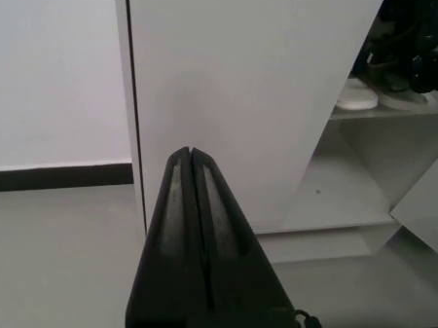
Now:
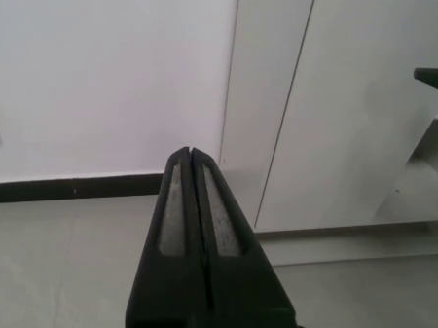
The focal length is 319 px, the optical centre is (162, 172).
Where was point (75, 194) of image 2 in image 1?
out of view
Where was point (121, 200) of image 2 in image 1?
[33, 195]
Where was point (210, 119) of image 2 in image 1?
[117, 107]
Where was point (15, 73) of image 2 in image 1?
out of view
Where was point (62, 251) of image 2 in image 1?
out of view
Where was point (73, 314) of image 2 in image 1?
out of view
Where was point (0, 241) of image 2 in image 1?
out of view
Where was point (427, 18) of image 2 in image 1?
out of view
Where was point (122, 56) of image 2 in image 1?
out of view
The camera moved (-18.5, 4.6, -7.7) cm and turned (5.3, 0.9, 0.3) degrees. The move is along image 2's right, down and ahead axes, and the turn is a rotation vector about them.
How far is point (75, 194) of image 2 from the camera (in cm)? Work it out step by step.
Same point in image 1: out of view, so can't triangulate
Depth by eye ≈ 71.2 cm
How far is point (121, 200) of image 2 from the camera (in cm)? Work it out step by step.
Same point in image 1: (33, 195)
Lens distortion: small
Without the rotation = (33, 195) rotated by (-5.3, -0.9, -0.3) degrees = (26, 226)
Shift in x = 26 - 121 = -95 px
Pixels from centre = 26 - 162 = -136 px
Depth = (focal length * move right - pixels from centre * move ahead) / shift = (319 * (-18.5) - (-136) * (-7.7)) / (-95) = (-5901.5 - 1047.2) / (-95) = -6948.7 / (-95) = 73.1 cm
